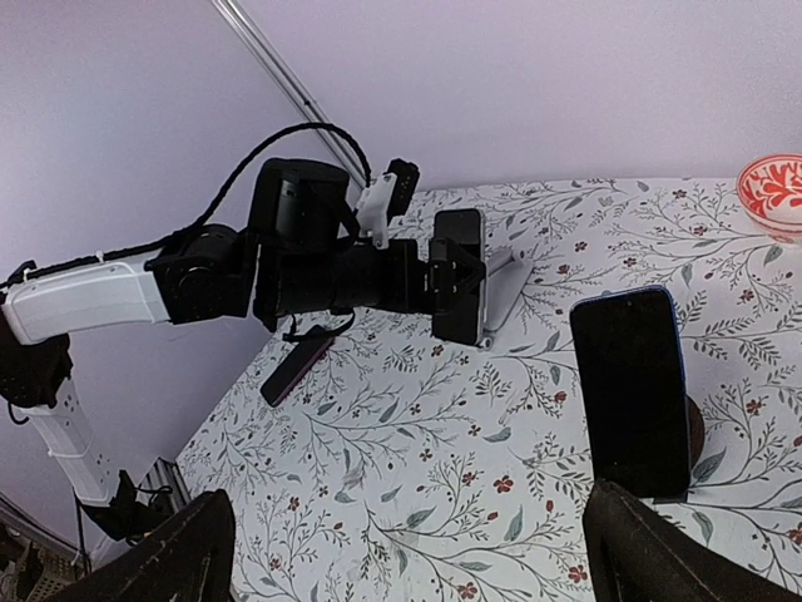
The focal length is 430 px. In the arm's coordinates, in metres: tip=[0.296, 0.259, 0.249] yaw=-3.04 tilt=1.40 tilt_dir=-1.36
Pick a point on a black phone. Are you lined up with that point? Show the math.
Black phone: pixel (624, 332)
Spot straight below the gripper: below the image
Error right in the image ≈ 0.080 m
Error up in the image ≈ 0.139 m
Image right, in the arm's axes = (cos(yaw), sin(yaw)) = (cos(-3.04), sin(-3.04)) = (-0.995, -0.101)
Image up, in the arm's axes = (-sin(yaw), cos(yaw)) = (0.101, -0.995)
Move = error right * image right + error up * image up = 0.080 * (-0.995, -0.101) + 0.139 * (0.101, -0.995) = (-0.066, -0.146) m
Goal = tip + move = (0.296, 0.259) + (-0.066, -0.146) = (0.230, 0.113) m
Distance to move = sqrt((-0.066)^2 + (-0.146)^2) = 0.160 m
Lined up (within 0.02 m)? 0.160 >= 0.02, so no
